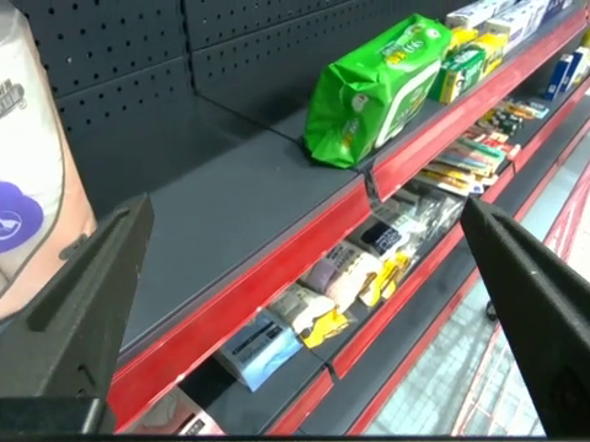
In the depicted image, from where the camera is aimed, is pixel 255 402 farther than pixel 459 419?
No

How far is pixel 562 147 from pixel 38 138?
2136mm

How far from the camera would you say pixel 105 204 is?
1.323 ft

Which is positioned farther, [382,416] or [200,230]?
[382,416]

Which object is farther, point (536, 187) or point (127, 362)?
point (536, 187)

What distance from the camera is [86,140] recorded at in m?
0.496

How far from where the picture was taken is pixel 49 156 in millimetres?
269

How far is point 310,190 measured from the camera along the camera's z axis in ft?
1.375

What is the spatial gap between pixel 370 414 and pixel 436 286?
485 millimetres

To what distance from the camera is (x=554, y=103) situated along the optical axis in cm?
142.6

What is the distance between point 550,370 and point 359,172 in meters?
0.366

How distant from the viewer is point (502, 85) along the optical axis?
669 millimetres

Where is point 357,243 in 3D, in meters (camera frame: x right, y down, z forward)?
(0.127, 0.048, 0.841)

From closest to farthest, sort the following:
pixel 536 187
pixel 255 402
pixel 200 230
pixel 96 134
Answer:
1. pixel 200 230
2. pixel 96 134
3. pixel 255 402
4. pixel 536 187

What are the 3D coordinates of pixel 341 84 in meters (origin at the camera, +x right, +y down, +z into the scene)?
(0.043, -0.131, 0.390)

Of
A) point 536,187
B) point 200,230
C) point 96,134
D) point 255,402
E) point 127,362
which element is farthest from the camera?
point 536,187

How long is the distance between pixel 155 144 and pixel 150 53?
134 mm

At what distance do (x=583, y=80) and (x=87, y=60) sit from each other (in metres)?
1.766

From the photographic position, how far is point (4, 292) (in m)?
0.294

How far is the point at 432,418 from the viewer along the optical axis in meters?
1.161

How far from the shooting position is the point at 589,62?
154.4cm

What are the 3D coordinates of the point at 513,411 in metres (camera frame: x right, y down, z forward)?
(0.640, 0.564, 1.194)

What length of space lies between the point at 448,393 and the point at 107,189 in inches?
46.23
